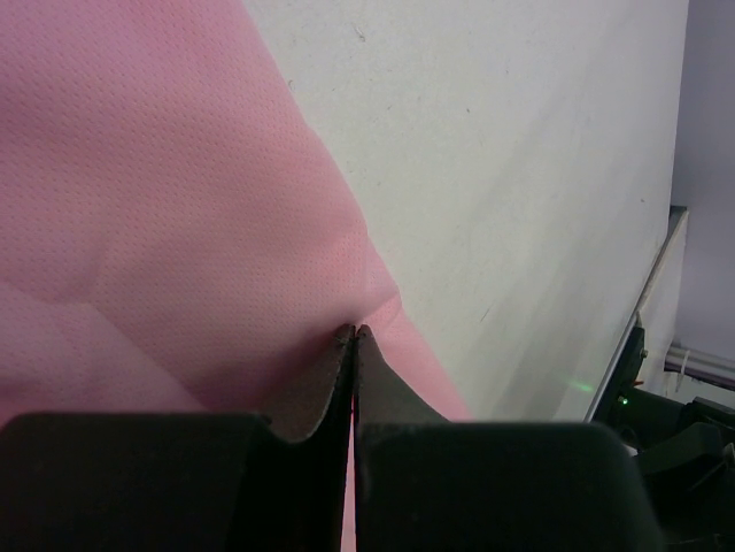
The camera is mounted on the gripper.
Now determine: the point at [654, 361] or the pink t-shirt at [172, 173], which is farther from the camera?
The point at [654, 361]

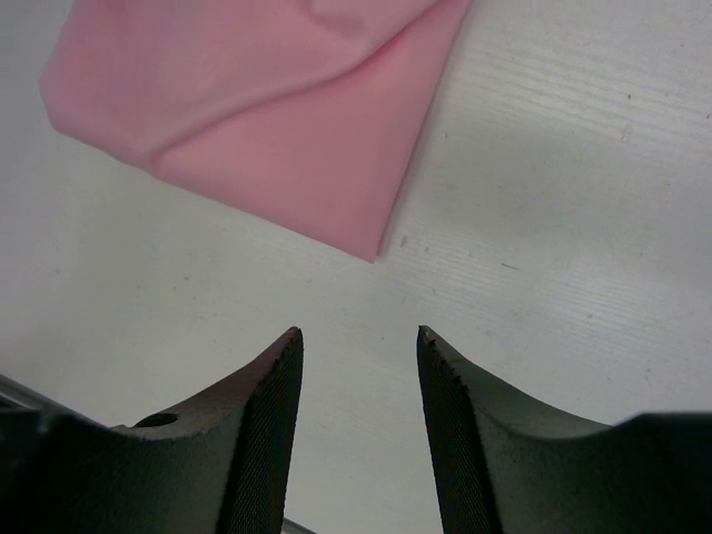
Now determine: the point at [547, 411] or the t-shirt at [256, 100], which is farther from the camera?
The t-shirt at [256, 100]

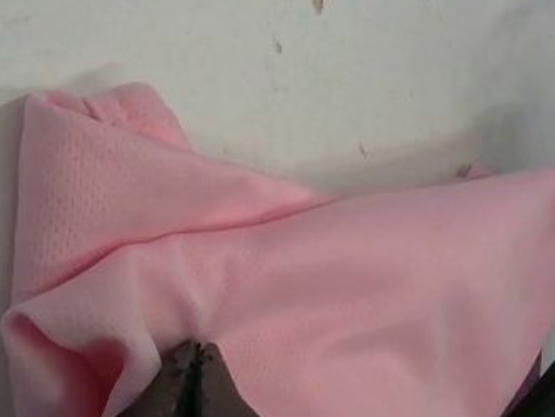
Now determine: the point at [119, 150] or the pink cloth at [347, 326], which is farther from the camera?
The pink cloth at [347, 326]

